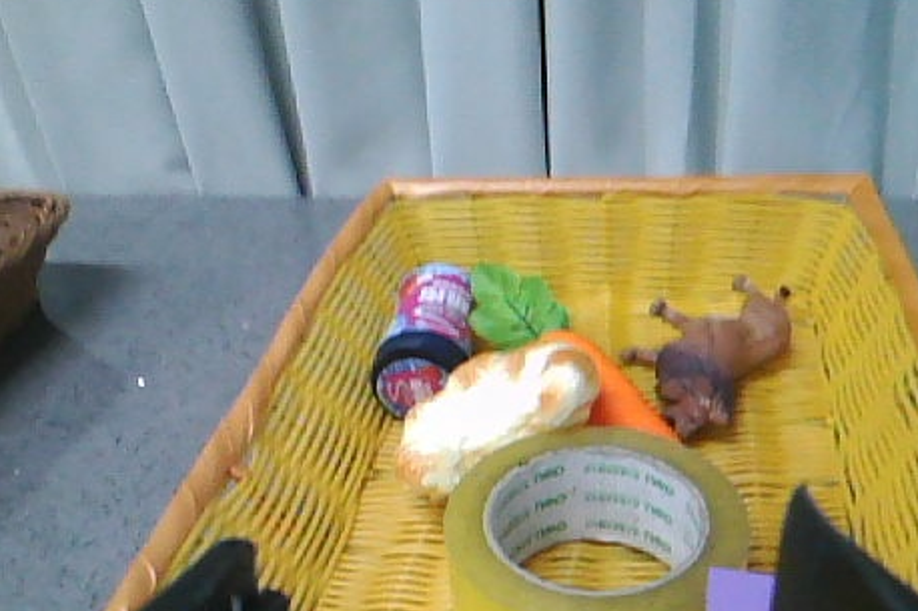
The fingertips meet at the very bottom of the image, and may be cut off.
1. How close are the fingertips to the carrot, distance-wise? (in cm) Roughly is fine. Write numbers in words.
thirty-three centimetres
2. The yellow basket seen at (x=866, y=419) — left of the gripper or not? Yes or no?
no
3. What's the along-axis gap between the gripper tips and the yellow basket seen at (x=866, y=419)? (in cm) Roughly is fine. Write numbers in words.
thirty centimetres
